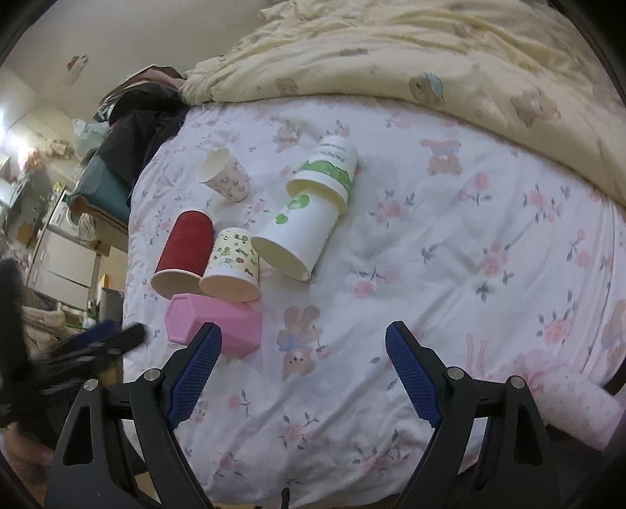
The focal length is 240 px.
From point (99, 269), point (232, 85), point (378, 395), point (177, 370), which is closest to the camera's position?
point (177, 370)

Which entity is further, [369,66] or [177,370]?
[369,66]

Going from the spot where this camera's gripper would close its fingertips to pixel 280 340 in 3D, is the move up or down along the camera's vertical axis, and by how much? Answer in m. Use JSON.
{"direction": "down", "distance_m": 0.047}

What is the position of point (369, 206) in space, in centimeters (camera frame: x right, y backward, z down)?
(7.5, -25.8, -6.1)

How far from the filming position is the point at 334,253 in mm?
259

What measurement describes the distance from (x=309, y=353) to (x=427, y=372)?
0.16 meters

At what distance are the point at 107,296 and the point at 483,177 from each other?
182.4 centimetres

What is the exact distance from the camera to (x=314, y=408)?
192 millimetres

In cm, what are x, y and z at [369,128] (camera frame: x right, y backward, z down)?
(9.2, -29.0, -18.3)

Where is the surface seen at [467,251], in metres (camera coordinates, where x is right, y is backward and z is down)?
(0.153, -0.186, -0.009)

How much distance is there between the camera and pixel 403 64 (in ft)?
0.77

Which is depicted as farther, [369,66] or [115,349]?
[369,66]

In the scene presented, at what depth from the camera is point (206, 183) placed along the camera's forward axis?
327 mm

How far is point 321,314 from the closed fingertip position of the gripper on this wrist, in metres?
0.11

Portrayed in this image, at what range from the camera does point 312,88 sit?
14.25 inches

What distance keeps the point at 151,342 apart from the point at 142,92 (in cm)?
113.1

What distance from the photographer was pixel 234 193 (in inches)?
14.06

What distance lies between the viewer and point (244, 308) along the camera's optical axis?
0.26m

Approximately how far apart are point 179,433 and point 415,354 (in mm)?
336

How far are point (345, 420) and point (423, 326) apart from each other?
0.352 feet

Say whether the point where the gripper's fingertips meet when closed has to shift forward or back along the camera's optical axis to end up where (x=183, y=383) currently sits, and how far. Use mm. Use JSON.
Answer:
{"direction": "back", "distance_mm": 57}

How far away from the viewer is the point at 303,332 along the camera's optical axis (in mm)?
236

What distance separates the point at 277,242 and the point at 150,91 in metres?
1.19

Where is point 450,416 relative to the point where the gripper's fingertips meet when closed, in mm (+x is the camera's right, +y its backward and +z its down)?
(43, 78, 10)

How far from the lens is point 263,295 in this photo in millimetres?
278

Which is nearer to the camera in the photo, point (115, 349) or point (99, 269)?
point (115, 349)

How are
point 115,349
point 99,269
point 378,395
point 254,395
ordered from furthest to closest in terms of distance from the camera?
point 99,269, point 254,395, point 378,395, point 115,349
